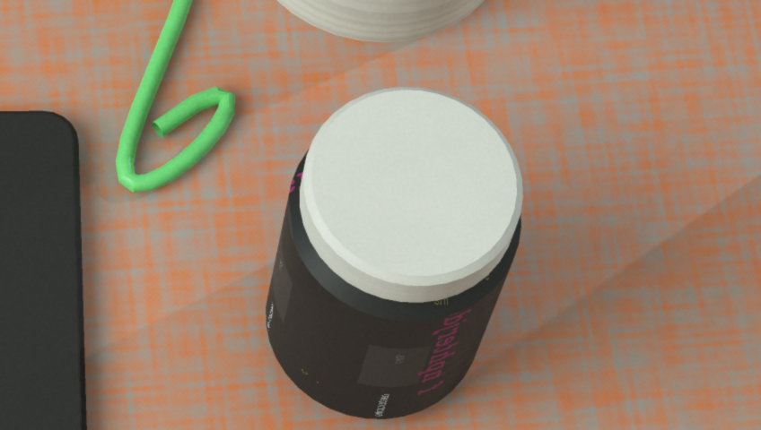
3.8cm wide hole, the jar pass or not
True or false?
False.

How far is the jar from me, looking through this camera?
72.5cm.

